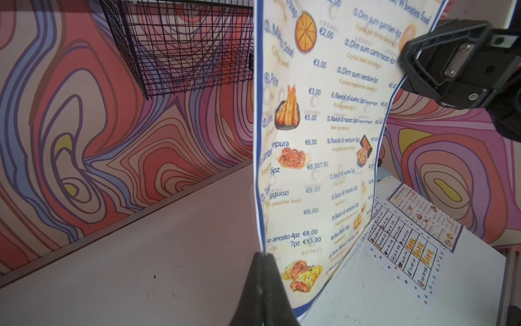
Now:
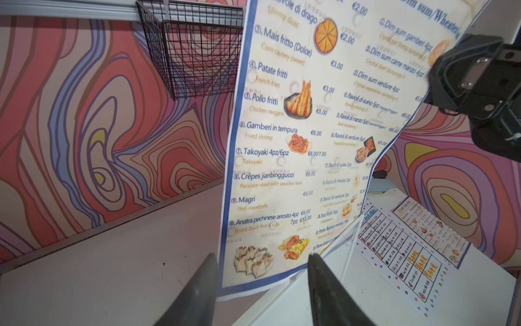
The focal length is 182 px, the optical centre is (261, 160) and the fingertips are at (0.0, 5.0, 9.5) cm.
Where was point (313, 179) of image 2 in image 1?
[318, 196]
